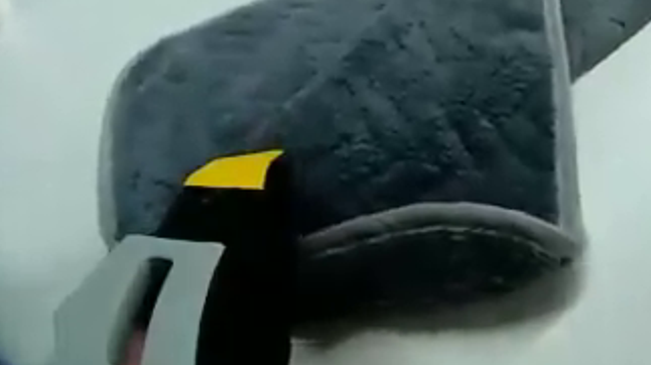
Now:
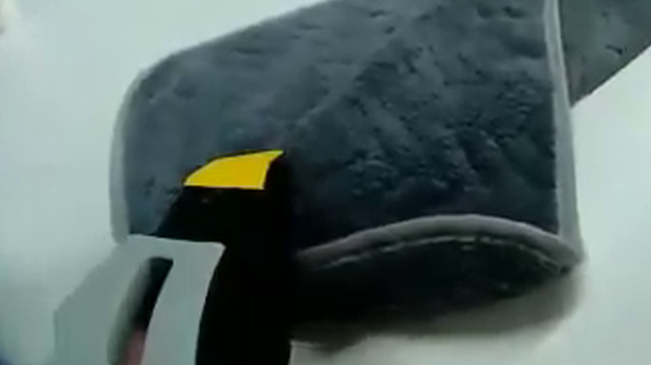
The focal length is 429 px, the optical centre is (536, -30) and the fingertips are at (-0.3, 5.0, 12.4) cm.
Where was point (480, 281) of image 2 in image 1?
[472, 275]
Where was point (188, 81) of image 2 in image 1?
[178, 66]
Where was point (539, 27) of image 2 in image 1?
[537, 0]
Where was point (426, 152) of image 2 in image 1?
[415, 133]
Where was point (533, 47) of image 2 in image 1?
[530, 20]
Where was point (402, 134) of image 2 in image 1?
[390, 114]
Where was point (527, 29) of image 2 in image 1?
[524, 2]
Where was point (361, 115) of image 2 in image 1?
[349, 96]
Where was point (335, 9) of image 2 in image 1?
out of view
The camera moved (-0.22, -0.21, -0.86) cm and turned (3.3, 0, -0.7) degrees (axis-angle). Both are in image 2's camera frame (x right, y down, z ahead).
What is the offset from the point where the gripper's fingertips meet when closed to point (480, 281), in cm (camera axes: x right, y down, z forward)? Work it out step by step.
Match in image 1: (472, 275)
Lens distortion: too large to triangulate
Depth by eye ~ 10.8 cm
Right of the camera ~ -1.8 cm
Down from the camera ~ 9.8 cm
From the fingertips = (right, down, depth) - fingertips = (-1.8, 9.8, 10.8) - (-0.3, 5.0, 12.4) = (-1.5, 4.8, -1.6) cm
If I closed now, would that point be between the fingertips? no
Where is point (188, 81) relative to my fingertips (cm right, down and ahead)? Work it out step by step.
Match in image 1: (178, 66)
Lens distortion: too large to triangulate
Depth by eye ~ 17.9 cm
Right of the camera ~ -20.0 cm
Down from the camera ~ 6.4 cm
From the fingertips = (right, down, depth) - fingertips = (-20.0, 6.4, 17.9) - (-0.3, 5.0, 12.4) = (-19.7, 1.4, 5.5) cm
If I closed now, would that point be between the fingertips? no
